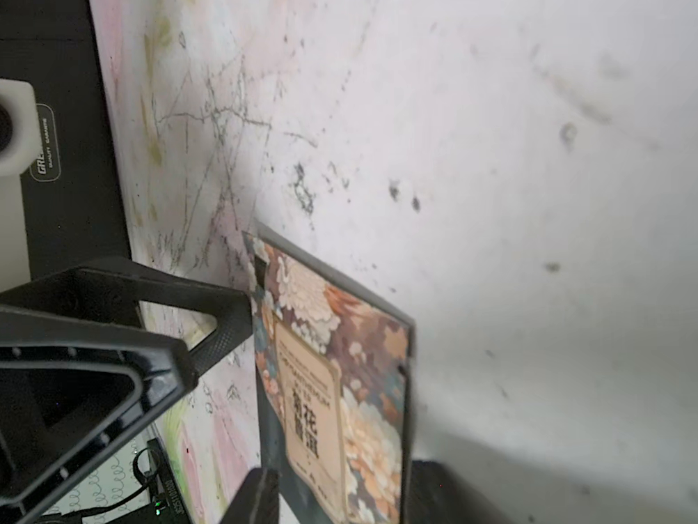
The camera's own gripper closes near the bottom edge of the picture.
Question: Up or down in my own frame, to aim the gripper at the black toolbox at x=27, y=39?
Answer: up

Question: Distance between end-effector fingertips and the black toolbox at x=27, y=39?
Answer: 0.424 m

